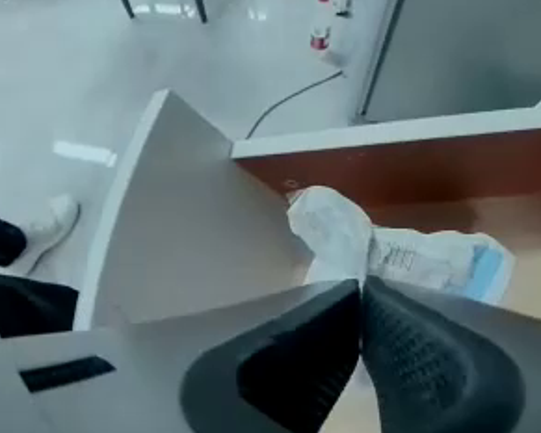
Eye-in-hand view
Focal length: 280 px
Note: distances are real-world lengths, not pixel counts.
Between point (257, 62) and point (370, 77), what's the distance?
About 57.0 cm.
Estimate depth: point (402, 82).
About 56.5 cm.
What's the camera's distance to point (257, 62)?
About 98.2 cm.
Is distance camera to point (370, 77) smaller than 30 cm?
No.
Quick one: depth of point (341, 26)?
About 97.3 cm.
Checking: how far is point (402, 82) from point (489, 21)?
About 25.5 cm.
